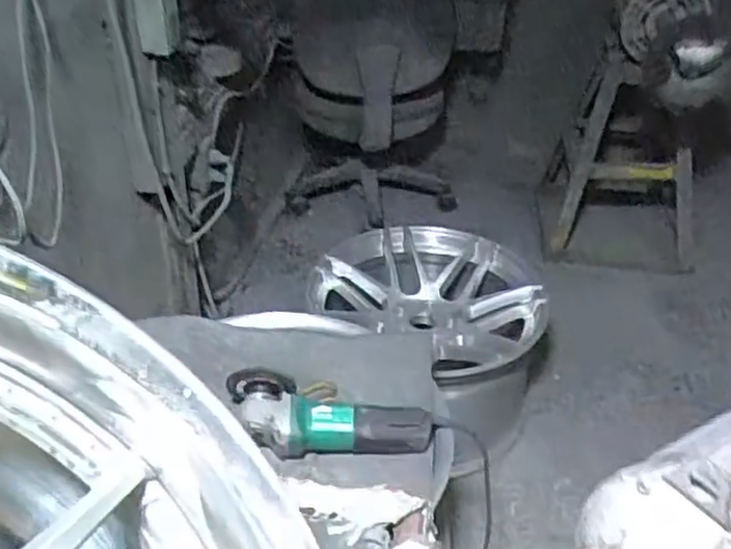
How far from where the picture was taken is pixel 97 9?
3.258 feet

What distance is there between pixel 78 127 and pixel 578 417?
3.774 feet

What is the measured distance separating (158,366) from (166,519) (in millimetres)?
86

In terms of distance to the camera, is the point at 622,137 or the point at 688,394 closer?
the point at 688,394

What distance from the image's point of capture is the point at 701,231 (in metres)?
1.875

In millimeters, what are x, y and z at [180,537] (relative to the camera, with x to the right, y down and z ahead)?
(-102, 145, 395)

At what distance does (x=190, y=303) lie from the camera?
4.823ft

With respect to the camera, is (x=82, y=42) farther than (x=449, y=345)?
No

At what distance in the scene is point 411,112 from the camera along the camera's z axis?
1.865 m

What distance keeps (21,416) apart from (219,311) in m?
1.325

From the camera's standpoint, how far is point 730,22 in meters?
1.294

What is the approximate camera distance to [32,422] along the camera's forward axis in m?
0.382

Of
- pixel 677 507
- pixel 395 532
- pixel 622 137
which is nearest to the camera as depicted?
pixel 677 507

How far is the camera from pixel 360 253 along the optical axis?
1.519 metres

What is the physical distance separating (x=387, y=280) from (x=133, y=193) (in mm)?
564

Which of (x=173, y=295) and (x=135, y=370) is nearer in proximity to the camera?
(x=135, y=370)

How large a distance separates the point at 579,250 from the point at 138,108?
1175 mm

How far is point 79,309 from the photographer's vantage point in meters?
0.368

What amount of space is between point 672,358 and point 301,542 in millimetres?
1518

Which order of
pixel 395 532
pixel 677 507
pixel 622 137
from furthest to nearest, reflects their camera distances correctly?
pixel 622 137 → pixel 395 532 → pixel 677 507

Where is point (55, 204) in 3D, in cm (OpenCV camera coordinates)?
(-41.4, -9.4, 95.6)

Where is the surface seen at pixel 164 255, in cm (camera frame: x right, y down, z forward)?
(-37.4, -3.6, 133.2)

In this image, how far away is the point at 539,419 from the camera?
153.6 cm
